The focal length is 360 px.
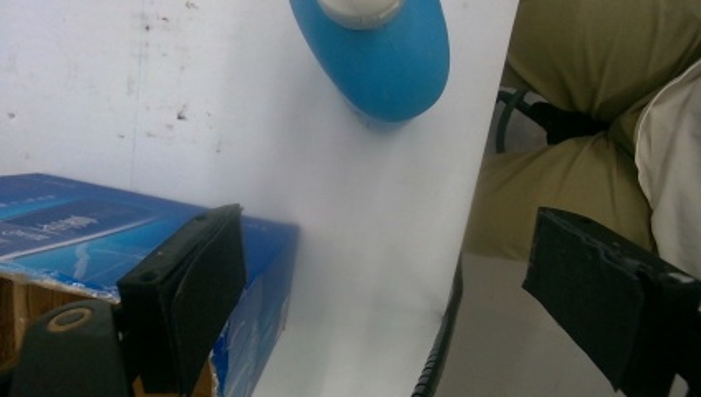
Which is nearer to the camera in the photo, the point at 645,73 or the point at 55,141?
the point at 55,141

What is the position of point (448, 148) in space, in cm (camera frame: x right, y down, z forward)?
(8.1, -4.2, 29.9)

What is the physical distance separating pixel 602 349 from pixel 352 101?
4.67 inches

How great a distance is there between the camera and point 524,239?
435 mm

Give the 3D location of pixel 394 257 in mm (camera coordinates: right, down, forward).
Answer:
(38, 51, 316)

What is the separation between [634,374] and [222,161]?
0.989 ft

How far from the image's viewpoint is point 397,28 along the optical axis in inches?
4.77

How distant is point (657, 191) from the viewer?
38.3cm

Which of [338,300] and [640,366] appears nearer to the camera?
[640,366]

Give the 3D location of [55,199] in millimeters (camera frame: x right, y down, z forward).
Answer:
(-213, 0, 256)

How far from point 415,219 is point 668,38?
0.360 metres

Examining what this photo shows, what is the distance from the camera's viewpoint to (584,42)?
0.403 m

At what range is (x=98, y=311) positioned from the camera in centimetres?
6.2

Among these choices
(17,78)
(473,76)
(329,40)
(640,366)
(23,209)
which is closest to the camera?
(640,366)

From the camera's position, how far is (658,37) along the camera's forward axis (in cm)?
39.2

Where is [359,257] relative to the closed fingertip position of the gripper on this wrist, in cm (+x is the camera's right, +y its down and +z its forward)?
(-0.2, 4.4, 20.4)

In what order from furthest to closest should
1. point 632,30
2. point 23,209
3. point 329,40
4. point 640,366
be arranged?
1. point 632,30
2. point 23,209
3. point 329,40
4. point 640,366

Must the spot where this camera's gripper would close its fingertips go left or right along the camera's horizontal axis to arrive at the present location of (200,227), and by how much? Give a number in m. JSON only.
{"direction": "left", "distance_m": 0.045}

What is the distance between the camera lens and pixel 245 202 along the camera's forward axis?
315mm

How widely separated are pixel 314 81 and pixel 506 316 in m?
0.940

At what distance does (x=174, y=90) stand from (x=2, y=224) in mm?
156

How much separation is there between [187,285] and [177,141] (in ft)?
0.905

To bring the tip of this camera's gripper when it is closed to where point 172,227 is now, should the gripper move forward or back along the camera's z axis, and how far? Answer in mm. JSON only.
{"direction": "forward", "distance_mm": 136}

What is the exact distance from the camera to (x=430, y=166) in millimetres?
302

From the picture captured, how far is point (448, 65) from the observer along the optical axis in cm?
15.2

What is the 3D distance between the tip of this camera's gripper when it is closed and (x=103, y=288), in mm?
130

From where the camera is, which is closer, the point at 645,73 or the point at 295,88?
the point at 295,88
